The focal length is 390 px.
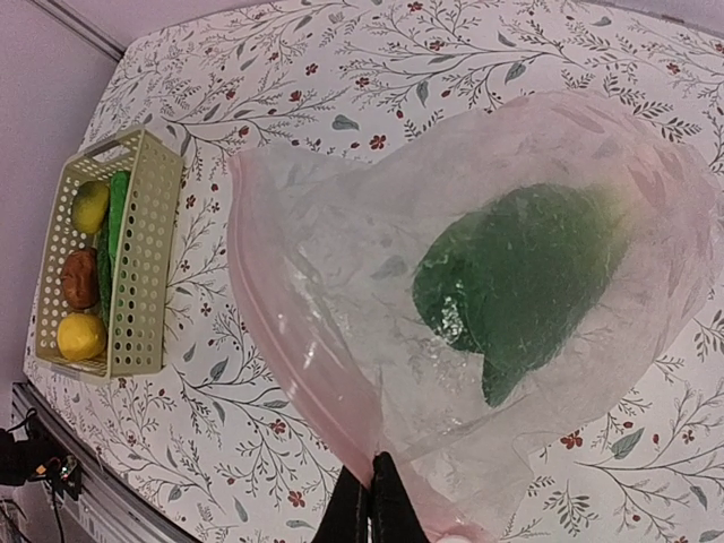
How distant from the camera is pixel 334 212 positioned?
0.339 m

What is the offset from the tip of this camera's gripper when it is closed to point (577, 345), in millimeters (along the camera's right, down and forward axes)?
(161, 5, 166)

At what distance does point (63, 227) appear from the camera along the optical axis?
1.445 feet

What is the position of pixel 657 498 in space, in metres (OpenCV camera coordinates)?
(0.244, 0.189, 0.215)

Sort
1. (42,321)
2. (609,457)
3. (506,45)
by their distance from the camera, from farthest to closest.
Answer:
(42,321)
(506,45)
(609,457)

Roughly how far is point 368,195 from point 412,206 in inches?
1.65

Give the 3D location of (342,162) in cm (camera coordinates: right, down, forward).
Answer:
(-2.1, -10.4, 36.5)

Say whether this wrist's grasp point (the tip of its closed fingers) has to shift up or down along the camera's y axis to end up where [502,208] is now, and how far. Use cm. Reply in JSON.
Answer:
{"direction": "up", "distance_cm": 10.1}

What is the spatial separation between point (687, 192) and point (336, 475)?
1.300ft

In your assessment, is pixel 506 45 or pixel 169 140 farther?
pixel 169 140

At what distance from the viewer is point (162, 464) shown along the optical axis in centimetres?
37.5

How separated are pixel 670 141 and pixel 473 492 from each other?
1.160 feet

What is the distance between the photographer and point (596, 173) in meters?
0.280

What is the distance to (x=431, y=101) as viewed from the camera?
34.8 cm

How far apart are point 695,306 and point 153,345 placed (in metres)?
0.523

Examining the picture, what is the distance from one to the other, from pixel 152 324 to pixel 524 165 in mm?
405

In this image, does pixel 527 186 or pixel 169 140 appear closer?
pixel 527 186

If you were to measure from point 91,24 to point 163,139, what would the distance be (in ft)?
1.375

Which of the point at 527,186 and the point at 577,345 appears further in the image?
the point at 527,186

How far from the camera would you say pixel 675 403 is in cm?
22.8

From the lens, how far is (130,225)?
36.4cm

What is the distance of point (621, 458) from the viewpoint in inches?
9.30

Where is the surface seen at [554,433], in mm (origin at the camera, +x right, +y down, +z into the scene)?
(150, 129, 259)

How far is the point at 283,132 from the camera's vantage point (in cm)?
39.9

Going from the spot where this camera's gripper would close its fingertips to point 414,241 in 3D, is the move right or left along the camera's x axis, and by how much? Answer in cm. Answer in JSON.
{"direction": "right", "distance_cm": 4.0}

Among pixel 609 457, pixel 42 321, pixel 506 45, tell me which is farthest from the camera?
pixel 42 321

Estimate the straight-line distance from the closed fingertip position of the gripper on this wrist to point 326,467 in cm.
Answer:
25.6
